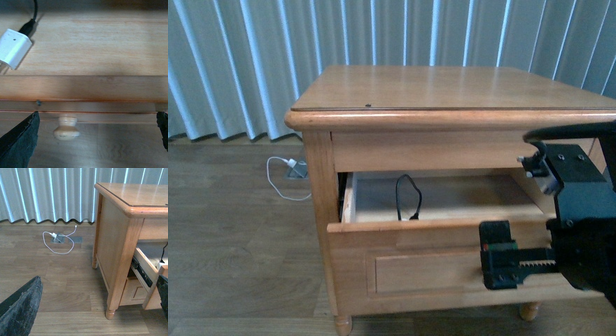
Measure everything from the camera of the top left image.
Estimate the straight-line distance from the gripper tips to the round knob near (66, 127).
a) 13.1 cm
b) 2.8 cm
c) 6.1 cm
Answer: b)
